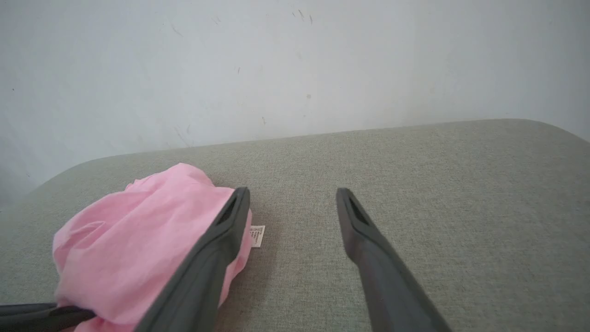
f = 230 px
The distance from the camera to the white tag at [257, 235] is 22.7 centimetres.
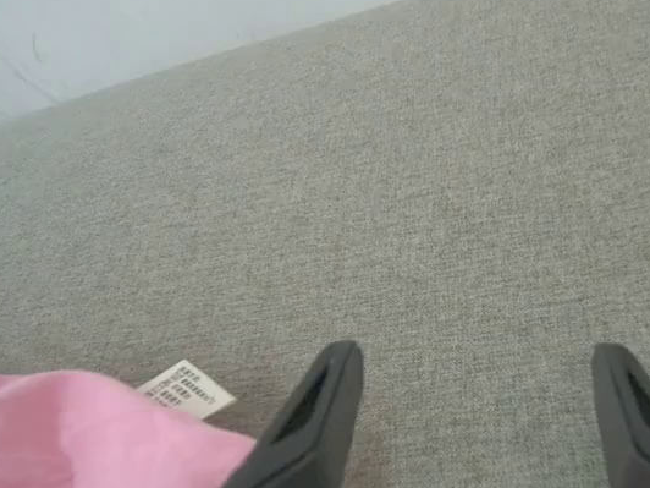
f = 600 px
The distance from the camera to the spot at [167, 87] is 40.2 centimetres.
